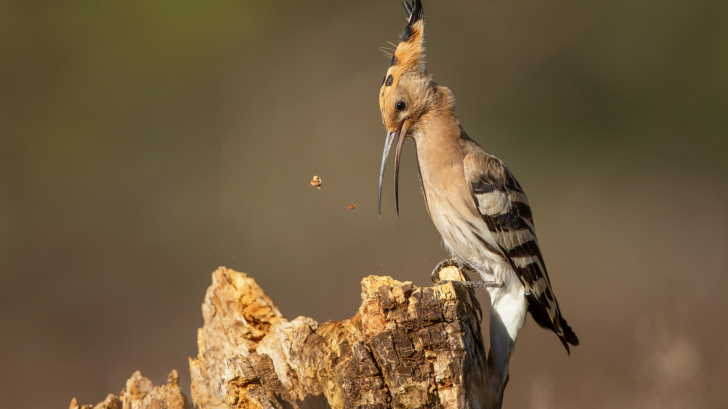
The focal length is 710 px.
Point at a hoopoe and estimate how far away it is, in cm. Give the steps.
Position in the image: (469, 201)
Endpoints: (405, 2), (569, 350)
Size in pixels = √((569 - 405)² + (350 - 2)²) = 385 px
Real size ≈ 23.3 cm
Depth = focal length · real size / size in pixels = 710 · 23.3 / 385 = 43.0 cm
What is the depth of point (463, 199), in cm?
42.4
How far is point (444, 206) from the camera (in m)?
0.432
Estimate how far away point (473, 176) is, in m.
0.421
